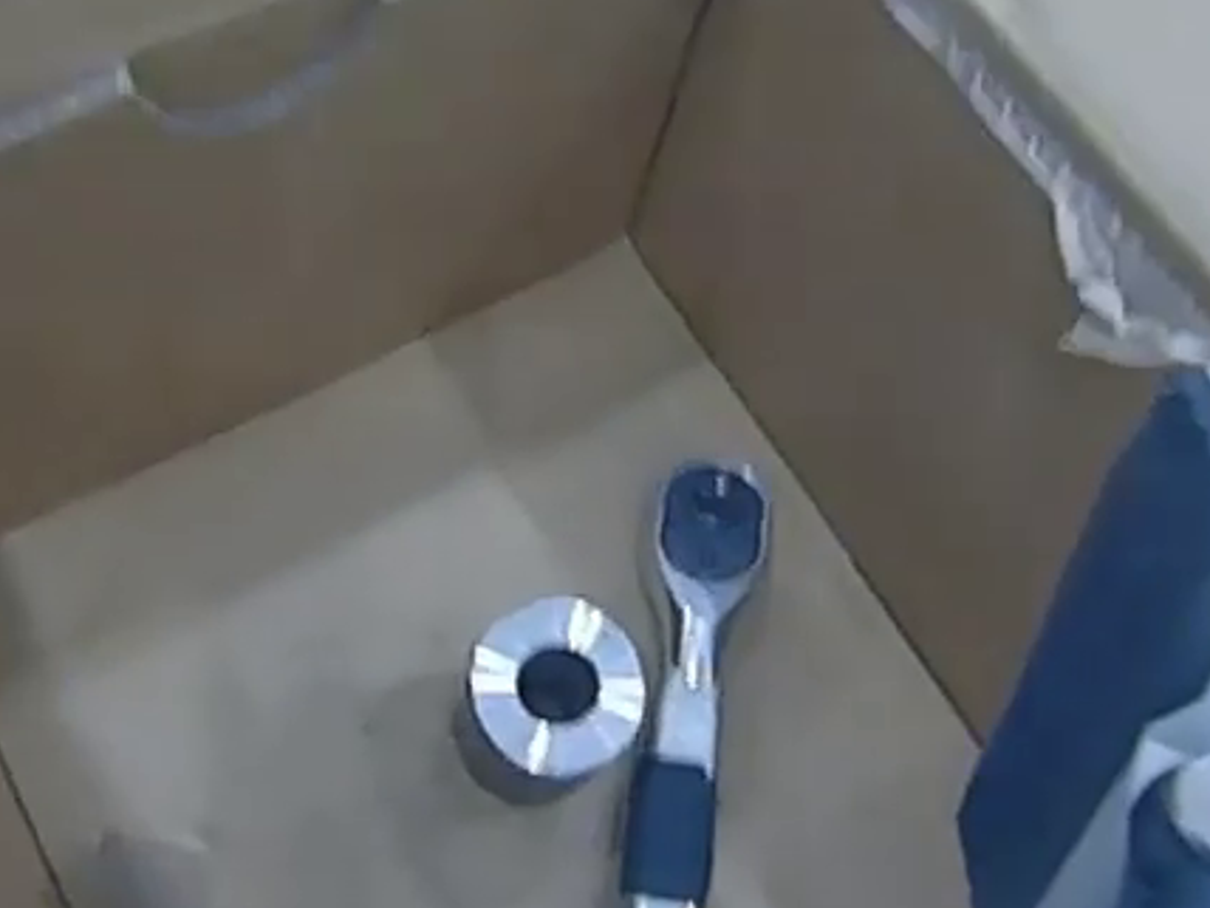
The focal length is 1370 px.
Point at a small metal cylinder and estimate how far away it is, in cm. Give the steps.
Position in the image: (552, 691)
Endpoints: (504, 619), (589, 775)
Size in pixels = sqrt((589 - 504)^2 + (775 - 619)^2) = 178 px
Actual size: about 3.7 cm
Distance = focal length * actual size / size in pixels = 1370 * 3.7 / 178 = 28.5 cm
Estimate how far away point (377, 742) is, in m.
0.332
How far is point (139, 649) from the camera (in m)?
0.337
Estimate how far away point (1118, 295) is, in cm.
23.5
